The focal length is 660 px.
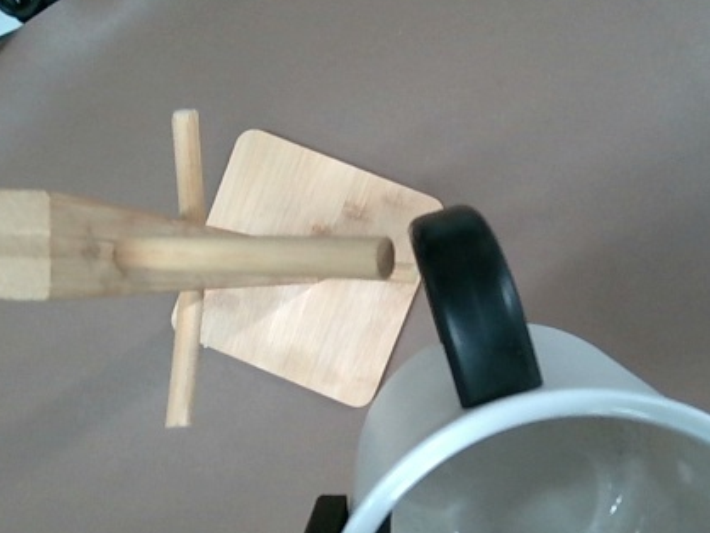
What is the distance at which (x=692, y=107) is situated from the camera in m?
0.46

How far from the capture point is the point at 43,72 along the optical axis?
521mm

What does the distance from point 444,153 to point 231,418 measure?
25.2 cm

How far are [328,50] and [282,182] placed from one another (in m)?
0.10

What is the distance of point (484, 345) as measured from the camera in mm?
120

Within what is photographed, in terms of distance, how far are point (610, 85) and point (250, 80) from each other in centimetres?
26.0

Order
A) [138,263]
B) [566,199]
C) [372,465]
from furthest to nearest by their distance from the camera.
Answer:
1. [566,199]
2. [138,263]
3. [372,465]

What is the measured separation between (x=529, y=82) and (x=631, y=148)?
8.6 centimetres

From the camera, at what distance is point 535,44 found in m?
0.47

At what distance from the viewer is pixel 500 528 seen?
199mm

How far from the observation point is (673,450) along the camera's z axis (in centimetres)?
16.5

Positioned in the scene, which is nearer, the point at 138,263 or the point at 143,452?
the point at 138,263

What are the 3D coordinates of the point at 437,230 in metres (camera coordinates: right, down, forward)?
(0.016, -0.007, 0.127)

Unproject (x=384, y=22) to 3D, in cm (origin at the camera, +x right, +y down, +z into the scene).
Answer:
(2.2, -17.5, 48.5)

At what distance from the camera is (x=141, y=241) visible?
18.1 cm

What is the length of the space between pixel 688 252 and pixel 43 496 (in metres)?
0.52

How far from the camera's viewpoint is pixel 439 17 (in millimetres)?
480

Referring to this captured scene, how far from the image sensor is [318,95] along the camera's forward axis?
491 millimetres

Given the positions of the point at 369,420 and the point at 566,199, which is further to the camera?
the point at 566,199

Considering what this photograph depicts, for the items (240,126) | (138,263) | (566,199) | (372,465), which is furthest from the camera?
(240,126)

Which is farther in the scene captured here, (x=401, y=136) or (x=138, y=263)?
(x=401, y=136)

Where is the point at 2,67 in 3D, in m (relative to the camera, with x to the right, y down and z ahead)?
(-0.269, -0.152, 0.526)

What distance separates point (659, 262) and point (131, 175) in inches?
15.48
